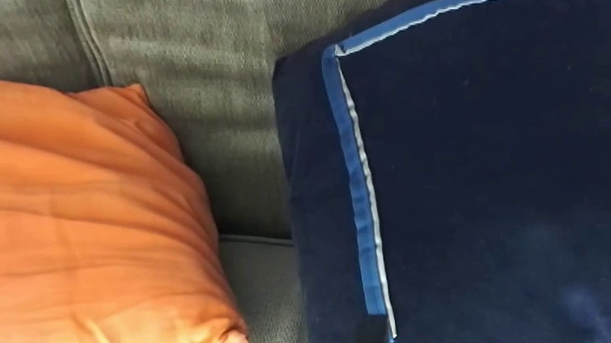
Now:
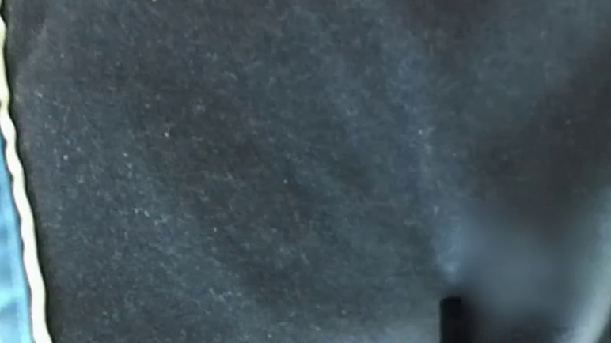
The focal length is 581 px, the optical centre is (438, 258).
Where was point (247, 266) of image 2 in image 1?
[464, 209]
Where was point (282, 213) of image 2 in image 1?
[479, 187]
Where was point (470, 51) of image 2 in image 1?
[560, 118]
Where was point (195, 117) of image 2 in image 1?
[443, 149]
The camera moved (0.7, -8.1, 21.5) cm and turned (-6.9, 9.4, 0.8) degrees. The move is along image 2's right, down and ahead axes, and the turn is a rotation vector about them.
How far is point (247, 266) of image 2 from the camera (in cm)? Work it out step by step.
In image 1: (464, 209)
Lens distortion: small
With the camera's turn undone = (464, 209) rotated by (6.9, -9.4, -0.8) degrees = (367, 137)
Parallax in y = 137 − 266 = -129 px
Pixels from centre = 137 − 258 = -121 px
Depth = (focal length × move down − pixels from centre × move ahead) / parallax = (581 × (-8.1) − (-121) × 21.5) / (-129) = (-4706.1 − (-2601.5)) / (-129) = -2104.6 / (-129) = 16.3 cm
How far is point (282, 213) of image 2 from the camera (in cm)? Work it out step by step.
In image 1: (479, 187)
Lens distortion: small
With the camera's turn undone = (479, 187) rotated by (6.9, -9.4, -0.8) degrees = (382, 114)
Parallax in x = 382 − 282 = 100 px
Pixels from centre = 382 − 438 = -56 px
Depth = (focal length × move right − pixels from centre × move ahead) / parallax = (581 × 0.7 − (-56) × 21.5) / 100 = (406.7 − (-1204)) / 100 = 1610.7 / 100 = 16.1 cm
